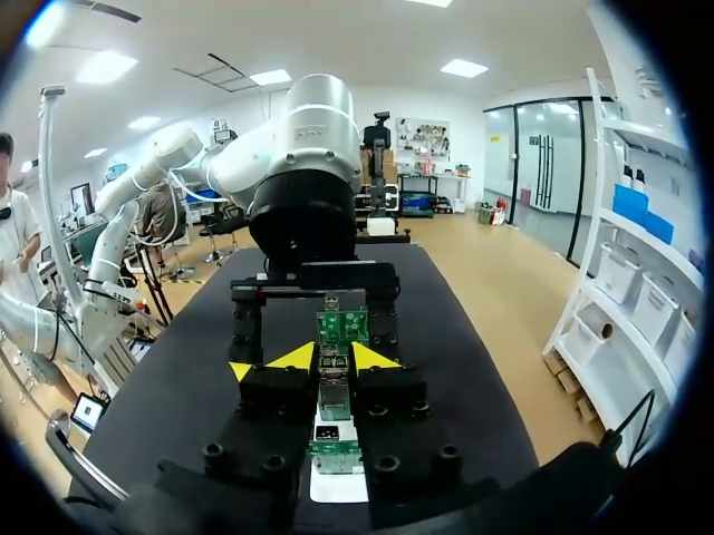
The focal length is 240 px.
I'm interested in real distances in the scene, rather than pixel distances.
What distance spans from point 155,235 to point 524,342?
3274mm

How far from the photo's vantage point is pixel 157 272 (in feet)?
7.941

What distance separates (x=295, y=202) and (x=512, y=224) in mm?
4636

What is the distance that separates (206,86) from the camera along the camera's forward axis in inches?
108.54

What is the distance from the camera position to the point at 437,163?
397.7 centimetres

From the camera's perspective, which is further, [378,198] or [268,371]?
[378,198]

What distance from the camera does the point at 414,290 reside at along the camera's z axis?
0.557 meters

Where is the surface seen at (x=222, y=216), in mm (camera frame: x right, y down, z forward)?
(-1324, -479, 2335)

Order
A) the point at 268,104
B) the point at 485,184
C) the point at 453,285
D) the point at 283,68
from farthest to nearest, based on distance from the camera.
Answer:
the point at 485,184 > the point at 268,104 > the point at 283,68 > the point at 453,285

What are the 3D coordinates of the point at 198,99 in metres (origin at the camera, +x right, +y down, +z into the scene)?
(-2.819, -3.133, 3.139)

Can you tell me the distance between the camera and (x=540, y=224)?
9.214 ft

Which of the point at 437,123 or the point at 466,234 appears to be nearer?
the point at 466,234

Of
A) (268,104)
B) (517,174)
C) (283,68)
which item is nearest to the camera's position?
(283,68)

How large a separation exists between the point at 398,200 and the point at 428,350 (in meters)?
3.703

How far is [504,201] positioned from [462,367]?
4.318 metres

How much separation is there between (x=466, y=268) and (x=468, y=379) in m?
2.156

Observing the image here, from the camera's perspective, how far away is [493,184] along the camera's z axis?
387.6 cm

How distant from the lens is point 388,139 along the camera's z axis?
2.235 meters

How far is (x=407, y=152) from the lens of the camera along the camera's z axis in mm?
3909

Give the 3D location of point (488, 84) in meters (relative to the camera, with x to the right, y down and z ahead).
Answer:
(2.617, -3.175, 2.720)

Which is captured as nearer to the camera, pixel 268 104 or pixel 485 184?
pixel 268 104

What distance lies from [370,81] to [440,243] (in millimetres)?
3192

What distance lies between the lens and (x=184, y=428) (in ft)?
0.728
